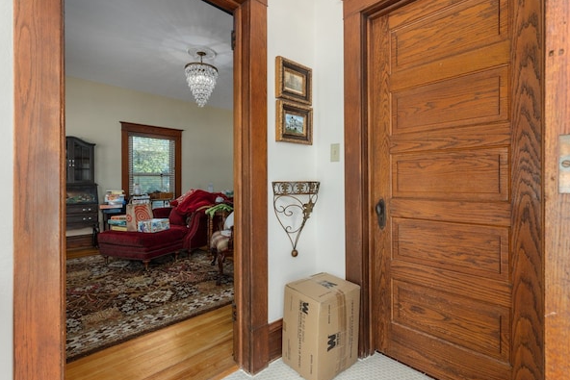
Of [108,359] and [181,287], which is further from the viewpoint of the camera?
[181,287]

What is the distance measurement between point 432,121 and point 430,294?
36.5 inches

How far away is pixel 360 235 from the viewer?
5.61 feet

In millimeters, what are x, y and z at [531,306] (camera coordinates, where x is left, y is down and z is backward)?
(-1038, 488, -1202)

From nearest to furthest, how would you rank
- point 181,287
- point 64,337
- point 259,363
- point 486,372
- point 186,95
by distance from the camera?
point 64,337 → point 486,372 → point 259,363 → point 181,287 → point 186,95

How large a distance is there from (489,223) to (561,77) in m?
1.06

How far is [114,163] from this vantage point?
5.18 meters

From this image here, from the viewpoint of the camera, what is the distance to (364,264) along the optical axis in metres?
1.73

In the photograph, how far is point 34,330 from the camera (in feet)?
3.40

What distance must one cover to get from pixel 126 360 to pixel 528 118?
2.43 meters

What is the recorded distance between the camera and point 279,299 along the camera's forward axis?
5.81 feet

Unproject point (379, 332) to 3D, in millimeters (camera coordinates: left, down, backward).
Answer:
(-579, 866, -1762)

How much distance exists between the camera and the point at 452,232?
146 cm

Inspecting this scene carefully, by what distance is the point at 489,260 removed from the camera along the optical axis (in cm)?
134

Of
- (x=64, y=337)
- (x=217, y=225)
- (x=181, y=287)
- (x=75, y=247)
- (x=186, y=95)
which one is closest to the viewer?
(x=64, y=337)

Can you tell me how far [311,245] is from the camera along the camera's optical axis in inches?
76.8

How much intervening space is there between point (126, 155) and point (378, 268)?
5.08 meters

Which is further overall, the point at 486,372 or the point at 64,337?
the point at 486,372

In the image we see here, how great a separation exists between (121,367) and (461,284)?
1909 mm

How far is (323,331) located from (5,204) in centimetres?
140

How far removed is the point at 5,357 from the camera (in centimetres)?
99

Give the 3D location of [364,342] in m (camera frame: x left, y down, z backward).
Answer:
(-0.47, 0.91, -1.72)

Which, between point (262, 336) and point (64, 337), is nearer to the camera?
point (64, 337)
